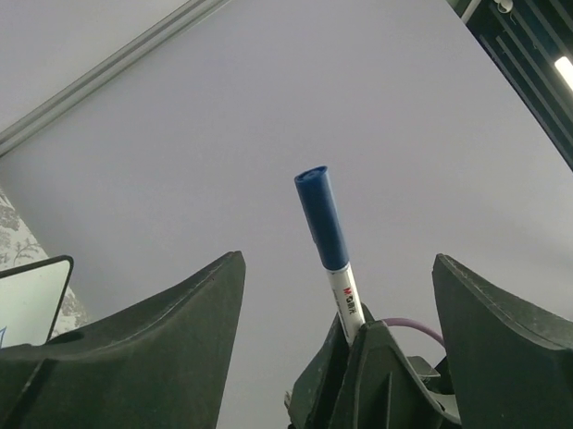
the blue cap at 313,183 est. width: 10 millimetres
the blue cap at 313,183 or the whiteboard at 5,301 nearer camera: the blue cap
